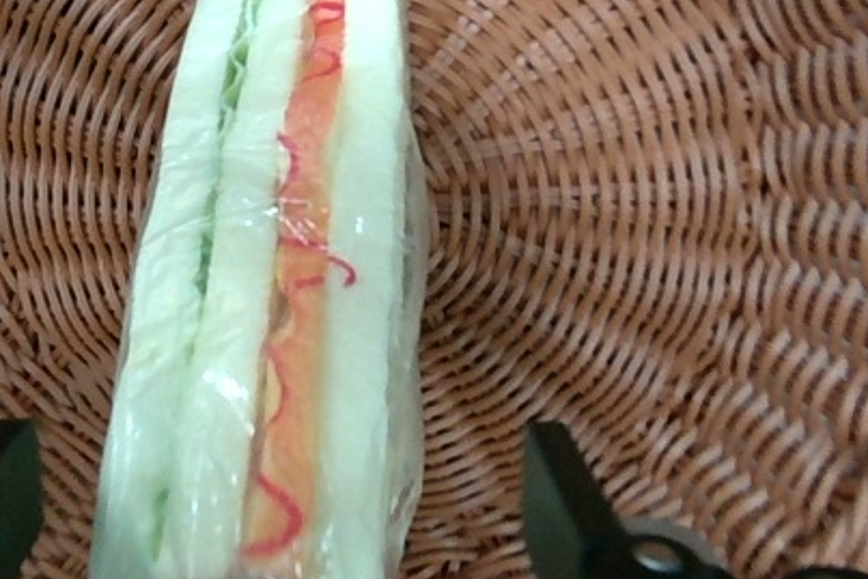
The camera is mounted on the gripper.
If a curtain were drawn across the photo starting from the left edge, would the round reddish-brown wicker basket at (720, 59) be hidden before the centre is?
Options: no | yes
no

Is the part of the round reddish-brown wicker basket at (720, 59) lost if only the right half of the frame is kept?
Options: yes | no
no

